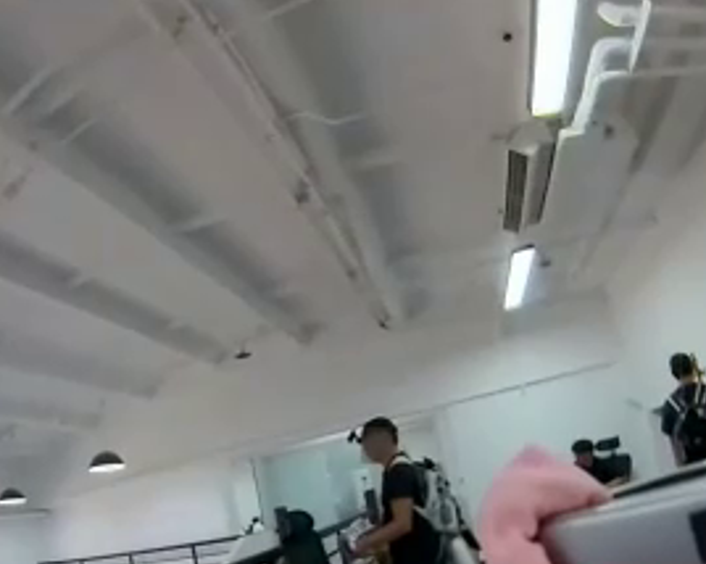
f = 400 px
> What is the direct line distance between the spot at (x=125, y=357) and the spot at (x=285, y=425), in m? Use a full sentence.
Between the spot at (x=125, y=357) and the spot at (x=285, y=425), the distance is 2.548 m.
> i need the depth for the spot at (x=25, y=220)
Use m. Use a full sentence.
Along the camera's viewing axis, the spot at (x=25, y=220) is 2.876 m out.
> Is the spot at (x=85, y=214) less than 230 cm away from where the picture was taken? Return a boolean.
False
